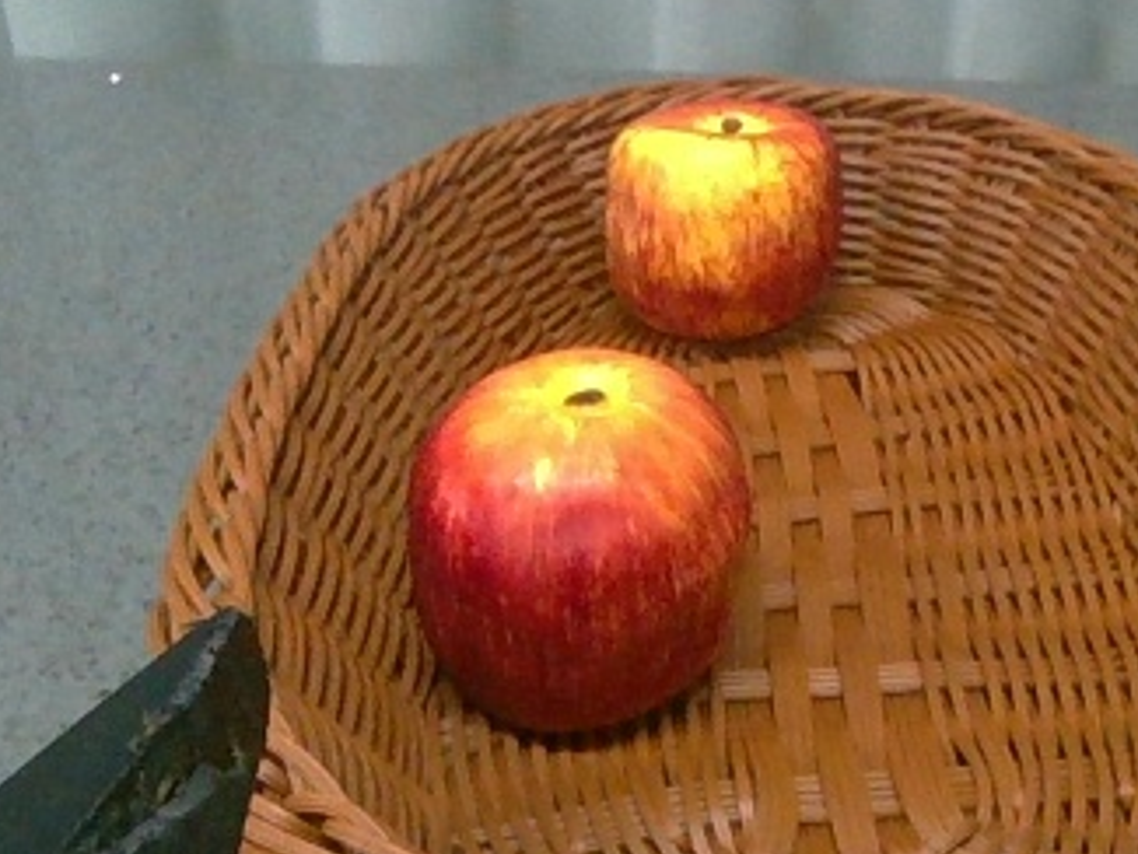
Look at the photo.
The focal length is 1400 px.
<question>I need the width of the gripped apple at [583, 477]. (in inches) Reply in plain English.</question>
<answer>About 2.6 in, judging by the image.</answer>
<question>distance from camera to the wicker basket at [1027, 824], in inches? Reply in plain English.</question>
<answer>Roughly 10.2 in from the viewpoint.</answer>
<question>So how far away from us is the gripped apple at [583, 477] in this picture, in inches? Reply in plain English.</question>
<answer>It's roughly 10.1 in from the lens.</answer>
